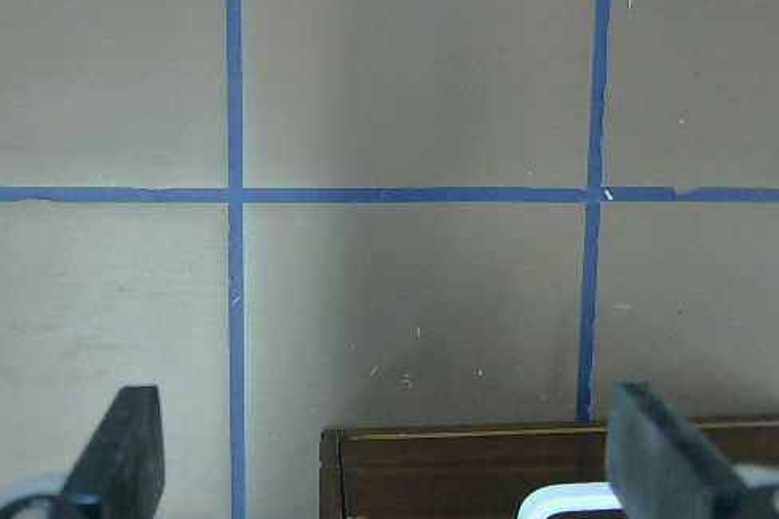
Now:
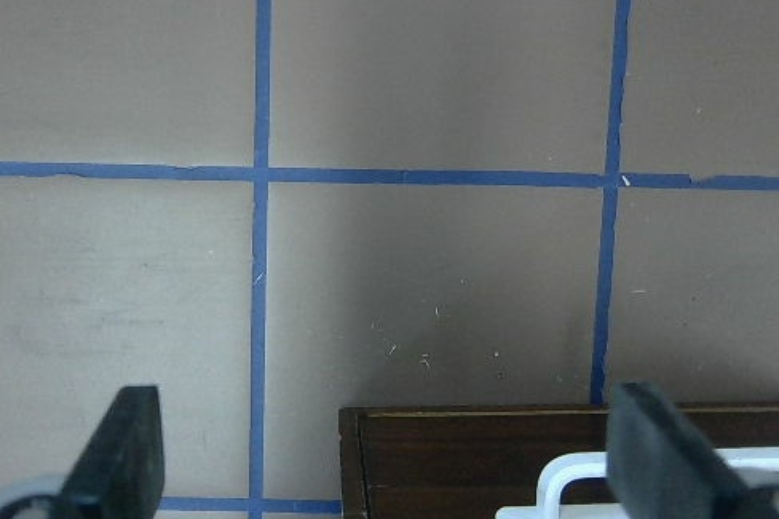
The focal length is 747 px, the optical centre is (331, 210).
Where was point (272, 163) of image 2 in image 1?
[246, 184]
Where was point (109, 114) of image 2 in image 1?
[79, 136]
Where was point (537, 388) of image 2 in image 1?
[522, 407]
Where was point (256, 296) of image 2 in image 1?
[233, 319]
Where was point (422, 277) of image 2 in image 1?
[402, 296]
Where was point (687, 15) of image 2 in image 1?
[668, 24]
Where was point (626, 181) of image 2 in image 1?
[609, 195]
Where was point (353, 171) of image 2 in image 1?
[330, 190]
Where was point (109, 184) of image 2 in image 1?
[80, 208]
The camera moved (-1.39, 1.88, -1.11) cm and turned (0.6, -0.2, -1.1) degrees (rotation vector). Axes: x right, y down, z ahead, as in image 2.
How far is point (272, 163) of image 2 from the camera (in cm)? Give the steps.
Match in image 1: (246, 184)
Lens distortion: small
Without the rotation = (246, 184) rotated by (-0.6, 0.2, 1.1) degrees = (249, 190)
Shift in y = 190 - 163 = 27 px
Pixels from centre = 190 - 210 = -20 px
Depth = (focal length * move down - pixels from centre * move ahead) / shift = (747 * 1.88 - (-20) * (-1.11)) / 27 = (1404.36 - 22.2) / 27 = 1382.16 / 27 = 51.2 cm
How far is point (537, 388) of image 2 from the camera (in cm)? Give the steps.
Match in image 1: (522, 407)
Lens distortion: small
Without the rotation = (522, 407) rotated by (-0.6, 0.2, 1.1) degrees = (521, 419)
Shift in y = 419 - 388 = 31 px
Pixels from centre = 419 - 210 = 209 px
Depth = (focal length * move down - pixels from centre * move ahead) / shift = (747 * 1.88 - 209 * (-1.11)) / 31 = (1404.36 - (-231.99)) / 31 = 1636.35 / 31 = 52.8 cm
